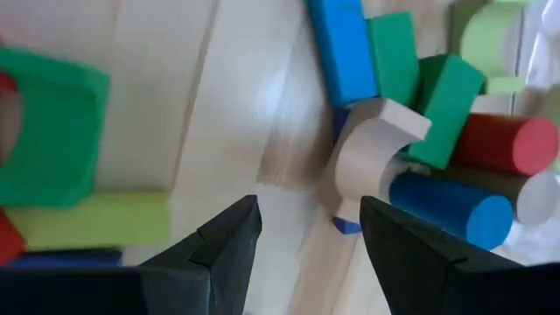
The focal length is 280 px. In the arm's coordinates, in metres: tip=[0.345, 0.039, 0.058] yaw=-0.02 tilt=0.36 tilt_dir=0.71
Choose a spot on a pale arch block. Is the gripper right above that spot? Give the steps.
Pale arch block: pixel (386, 126)
Where the gripper would land: (274, 177)
Offset right in the image ≈ 0.044 m
Offset up in the image ≈ 0.031 m
Image right, in the arm's axes = (cos(yaw), sin(yaw)) = (cos(-0.02), sin(-0.02)) = (1.000, -0.020)
Image up, in the arm's axes = (-sin(yaw), cos(yaw)) = (0.020, 1.000)
Move = offset right × image right + offset up × image up = 0.044 × (1.000, -0.020) + 0.031 × (0.020, 1.000) = (0.045, 0.030) m
Target = tip + move = (0.345, 0.039) + (0.045, 0.030) = (0.390, 0.069) m
Length of the move = √(0.045² + 0.030²) = 0.054 m
Lined up (within 0.02 m)? 0.054 ≥ 0.02, so no
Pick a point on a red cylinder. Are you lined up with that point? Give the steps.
Red cylinder: pixel (506, 143)
Where the gripper would land: (274, 177)
Offset right in the image ≈ 0.107 m
Offset up in the image ≈ 0.022 m
Image right, in the arm's axes = (cos(yaw), sin(yaw)) = (cos(-0.02), sin(-0.02)) = (1.000, -0.020)
Image up, in the arm's axes = (-sin(yaw), cos(yaw)) = (0.020, 1.000)
Move = offset right × image right + offset up × image up = 0.107 × (1.000, -0.020) + 0.022 × (0.020, 1.000) = (0.107, 0.020) m
Target = tip + move = (0.345, 0.039) + (0.107, 0.020) = (0.452, 0.059) m
Length of the move = √(0.107² + 0.020²) = 0.109 m
Lined up (within 0.02 m)? 0.109 ≥ 0.02, so no
